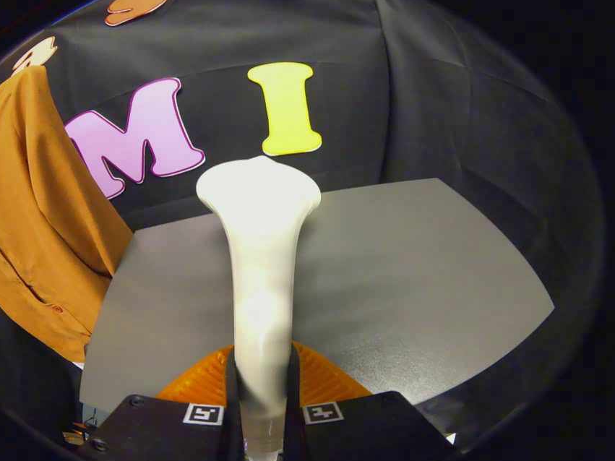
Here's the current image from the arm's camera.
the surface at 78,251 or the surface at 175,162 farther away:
The surface at 175,162.
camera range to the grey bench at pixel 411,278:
20 cm.
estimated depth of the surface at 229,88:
46 cm.
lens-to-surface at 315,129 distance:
61 cm.
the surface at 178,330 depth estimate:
17 cm.
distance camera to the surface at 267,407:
9 cm.
